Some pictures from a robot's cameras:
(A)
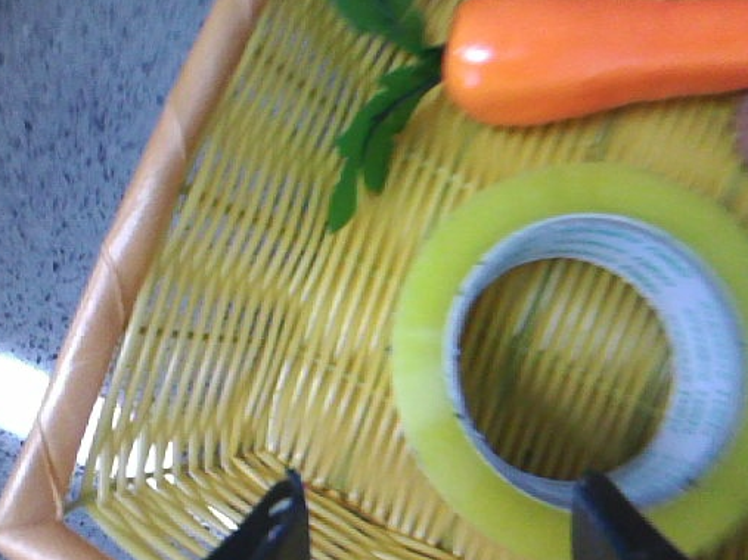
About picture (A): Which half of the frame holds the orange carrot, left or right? Right
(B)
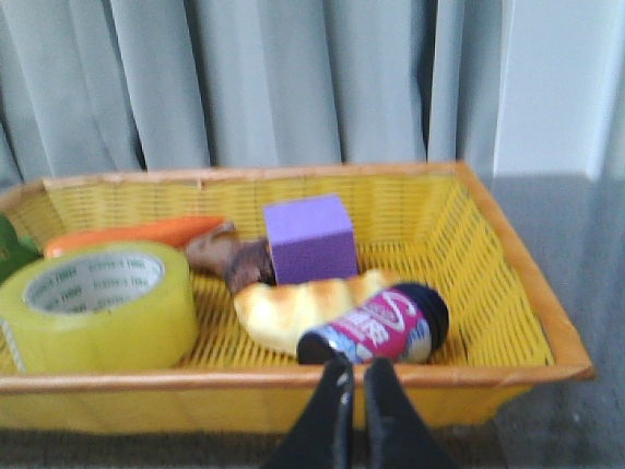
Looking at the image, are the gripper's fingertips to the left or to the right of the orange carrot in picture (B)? Right
